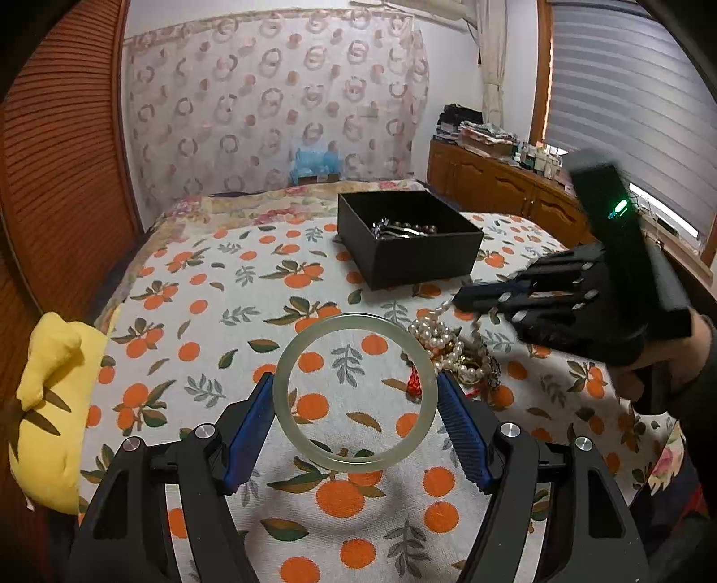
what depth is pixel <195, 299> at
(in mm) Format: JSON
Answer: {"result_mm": 248}
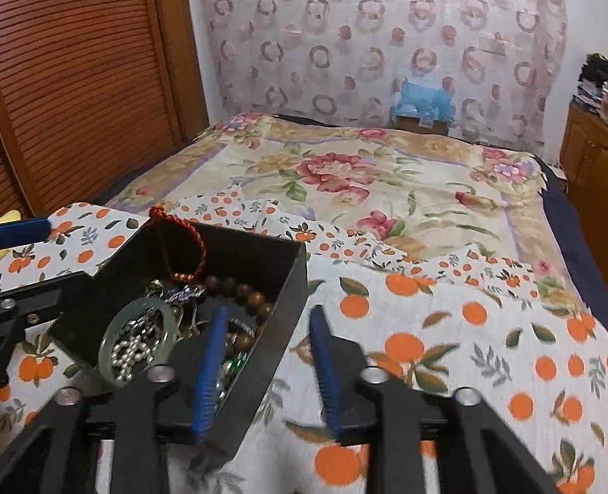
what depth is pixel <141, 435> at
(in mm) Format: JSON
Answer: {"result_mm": 53}
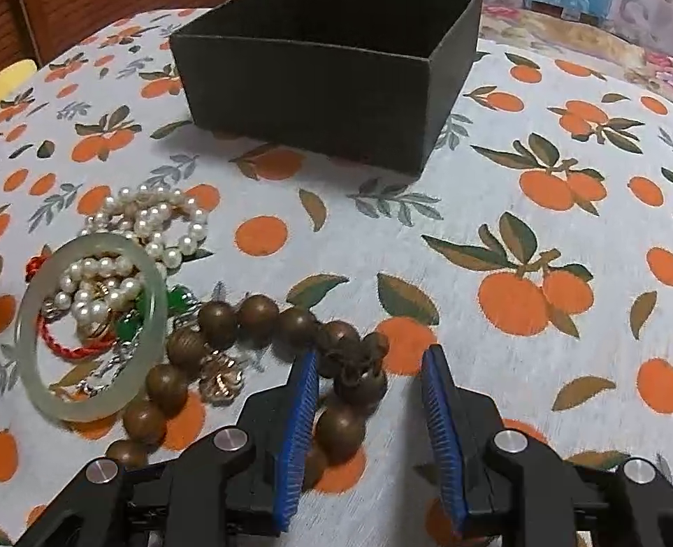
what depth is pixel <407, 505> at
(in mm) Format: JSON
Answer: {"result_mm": 106}
